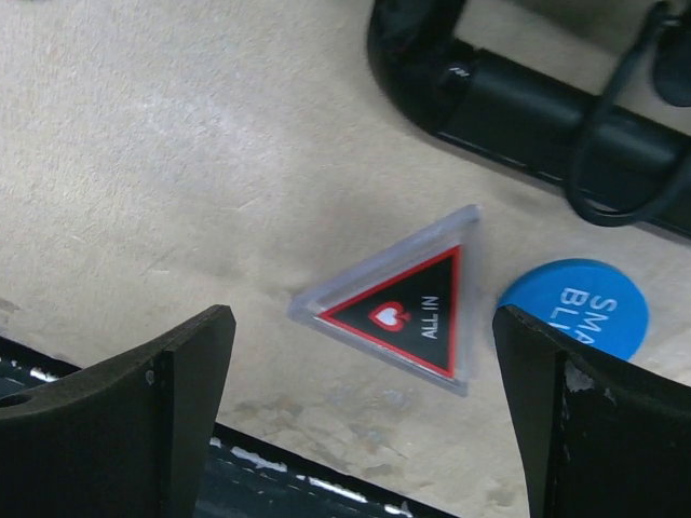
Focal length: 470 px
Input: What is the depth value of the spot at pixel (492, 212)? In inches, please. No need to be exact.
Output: I'd estimate 6 inches.
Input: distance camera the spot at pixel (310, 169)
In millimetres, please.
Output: Depth: 145 millimetres.
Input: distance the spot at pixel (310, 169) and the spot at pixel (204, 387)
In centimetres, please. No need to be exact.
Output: Somewhere around 7 centimetres.
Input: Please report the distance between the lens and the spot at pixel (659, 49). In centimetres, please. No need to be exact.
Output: It's about 10 centimetres away.
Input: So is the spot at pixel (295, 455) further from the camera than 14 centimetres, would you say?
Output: Yes
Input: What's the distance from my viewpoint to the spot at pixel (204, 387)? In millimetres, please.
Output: The depth is 124 millimetres.
